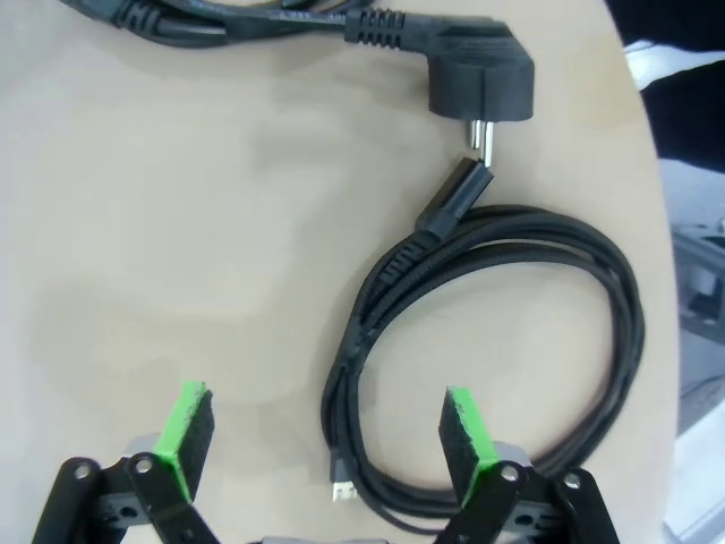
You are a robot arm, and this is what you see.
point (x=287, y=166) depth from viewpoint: 14.7 centimetres.
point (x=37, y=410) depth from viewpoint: 16.6 centimetres.
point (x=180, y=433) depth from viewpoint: 9.9 centimetres.
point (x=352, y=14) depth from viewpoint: 11.3 centimetres.
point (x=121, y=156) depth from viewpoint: 13.8 centimetres.
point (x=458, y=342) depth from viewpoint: 17.5 centimetres.
